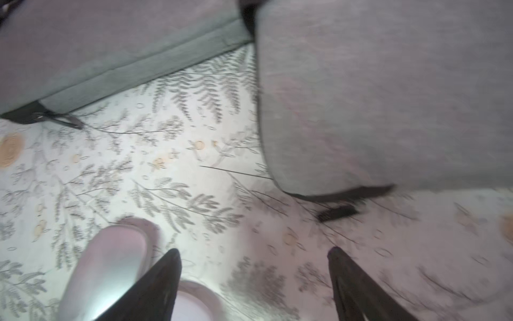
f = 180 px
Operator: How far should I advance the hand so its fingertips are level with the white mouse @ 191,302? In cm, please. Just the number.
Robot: 0.8
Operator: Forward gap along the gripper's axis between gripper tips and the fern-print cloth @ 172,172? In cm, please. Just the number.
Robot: 8.1
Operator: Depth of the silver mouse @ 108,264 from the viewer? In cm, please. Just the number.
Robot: 13.5
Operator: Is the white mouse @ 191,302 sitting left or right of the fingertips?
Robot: left
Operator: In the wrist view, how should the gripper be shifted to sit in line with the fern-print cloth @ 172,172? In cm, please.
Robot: left by 7.6; up by 0.3
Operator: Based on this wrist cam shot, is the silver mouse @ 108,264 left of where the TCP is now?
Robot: yes
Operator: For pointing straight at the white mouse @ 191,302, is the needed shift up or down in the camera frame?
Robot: down
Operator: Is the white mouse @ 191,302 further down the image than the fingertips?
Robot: yes
